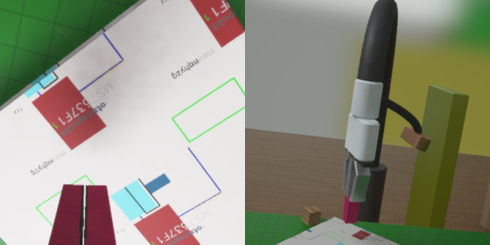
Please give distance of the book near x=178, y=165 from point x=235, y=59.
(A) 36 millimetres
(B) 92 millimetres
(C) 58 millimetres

C

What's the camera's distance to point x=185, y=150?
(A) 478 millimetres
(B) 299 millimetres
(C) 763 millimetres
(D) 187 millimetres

D

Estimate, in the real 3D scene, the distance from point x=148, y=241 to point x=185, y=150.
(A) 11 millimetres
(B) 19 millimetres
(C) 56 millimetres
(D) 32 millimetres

C

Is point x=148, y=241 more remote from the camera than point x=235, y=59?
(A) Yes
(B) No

A

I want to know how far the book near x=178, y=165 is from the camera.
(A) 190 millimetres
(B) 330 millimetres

A

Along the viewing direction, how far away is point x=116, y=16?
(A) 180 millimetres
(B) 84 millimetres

A

